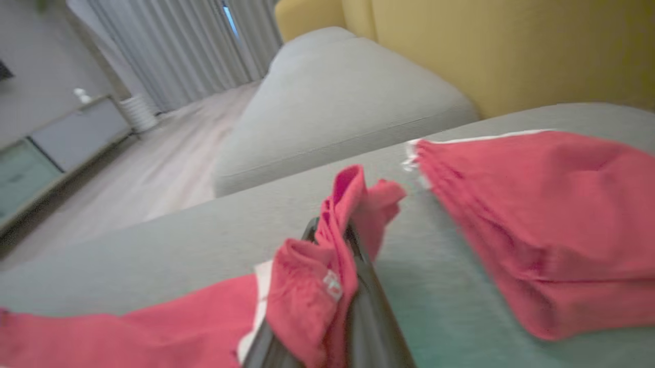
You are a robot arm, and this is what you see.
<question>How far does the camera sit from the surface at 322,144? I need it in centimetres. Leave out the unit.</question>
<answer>48.1</answer>
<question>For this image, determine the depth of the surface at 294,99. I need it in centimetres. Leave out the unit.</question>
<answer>63.9</answer>
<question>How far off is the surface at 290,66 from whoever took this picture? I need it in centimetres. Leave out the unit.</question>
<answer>105.6</answer>
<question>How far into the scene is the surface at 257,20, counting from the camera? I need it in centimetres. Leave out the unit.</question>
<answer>285.9</answer>
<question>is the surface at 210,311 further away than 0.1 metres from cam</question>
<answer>yes</answer>
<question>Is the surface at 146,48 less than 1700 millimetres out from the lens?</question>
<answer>no</answer>
